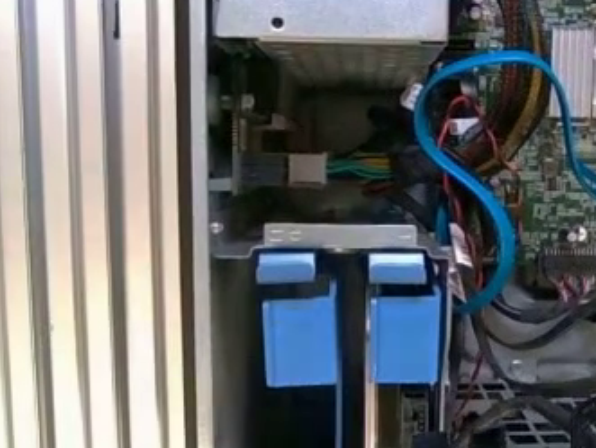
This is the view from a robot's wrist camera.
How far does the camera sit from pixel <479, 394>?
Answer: It's 33.5 cm away.
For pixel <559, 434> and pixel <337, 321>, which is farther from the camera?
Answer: Pixel <559, 434>, I'd say.
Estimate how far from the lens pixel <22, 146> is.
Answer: It's about 36.4 cm away.
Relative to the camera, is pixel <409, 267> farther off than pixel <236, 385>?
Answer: no
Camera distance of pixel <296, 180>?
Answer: Roughly 25.4 cm.
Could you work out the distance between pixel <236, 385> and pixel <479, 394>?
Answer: Around 14.5 cm.
